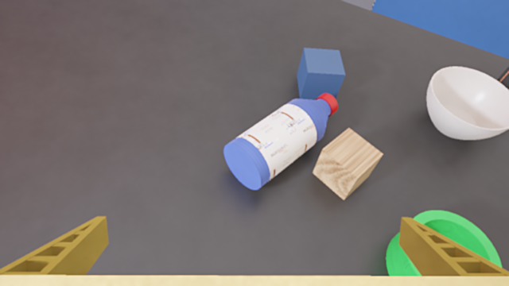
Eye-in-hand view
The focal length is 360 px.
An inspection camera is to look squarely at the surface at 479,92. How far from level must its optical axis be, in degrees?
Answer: 24
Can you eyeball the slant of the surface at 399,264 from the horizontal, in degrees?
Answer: 90
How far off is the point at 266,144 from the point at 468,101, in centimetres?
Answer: 35
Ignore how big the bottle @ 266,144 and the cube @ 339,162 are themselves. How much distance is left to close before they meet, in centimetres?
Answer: 2
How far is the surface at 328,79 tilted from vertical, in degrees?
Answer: 0
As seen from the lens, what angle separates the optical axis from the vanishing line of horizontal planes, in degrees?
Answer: 53
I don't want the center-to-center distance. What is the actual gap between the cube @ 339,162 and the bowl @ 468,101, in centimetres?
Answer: 12
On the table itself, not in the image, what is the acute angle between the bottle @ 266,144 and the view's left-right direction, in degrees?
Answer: 44
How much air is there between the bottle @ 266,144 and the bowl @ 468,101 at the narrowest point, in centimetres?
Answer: 13
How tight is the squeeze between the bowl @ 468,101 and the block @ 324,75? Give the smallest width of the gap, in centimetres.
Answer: 12
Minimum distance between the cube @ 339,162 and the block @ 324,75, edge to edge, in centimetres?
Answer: 9
